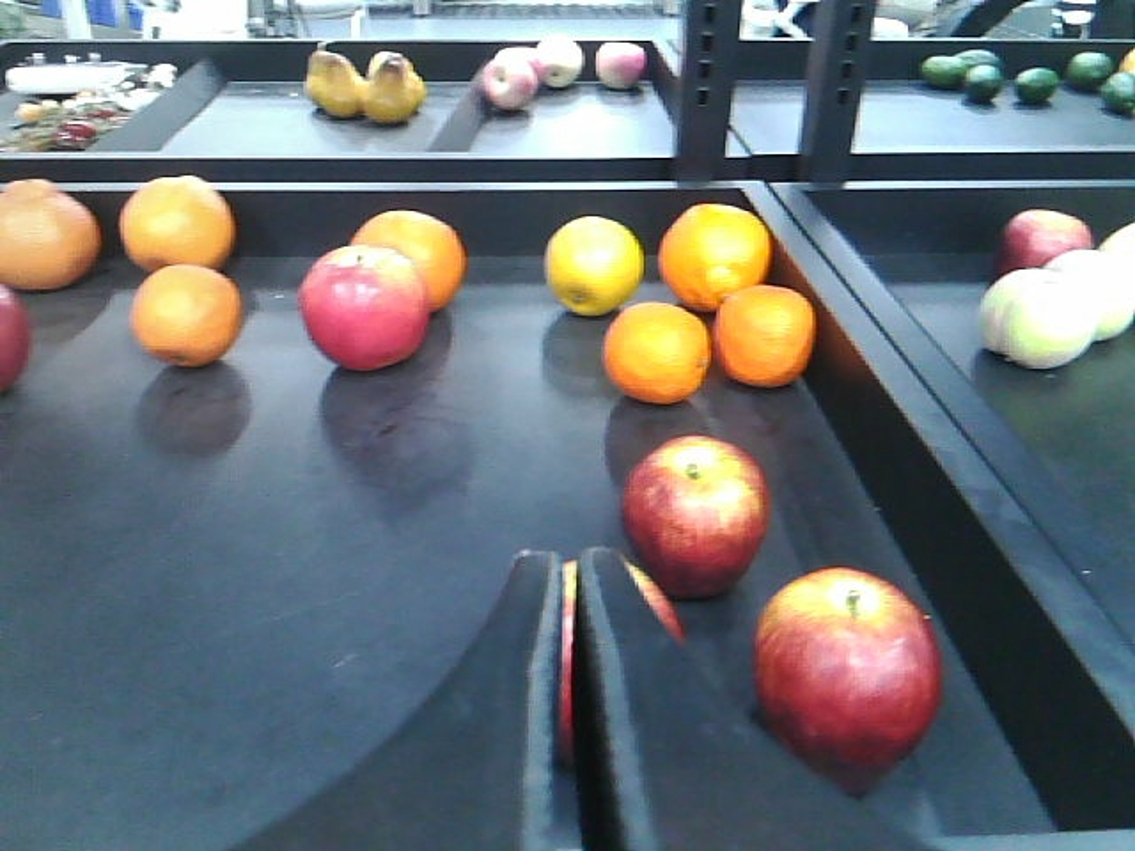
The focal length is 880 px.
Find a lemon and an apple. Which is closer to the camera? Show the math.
Lemon: pixel (593, 257), depth ≈ 73.1 cm
Apple: pixel (845, 651), depth ≈ 34.2 cm
Depths: 34.2 < 73.1
Answer: apple
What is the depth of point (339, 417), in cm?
62.7
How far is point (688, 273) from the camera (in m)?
0.749
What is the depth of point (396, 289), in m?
0.651
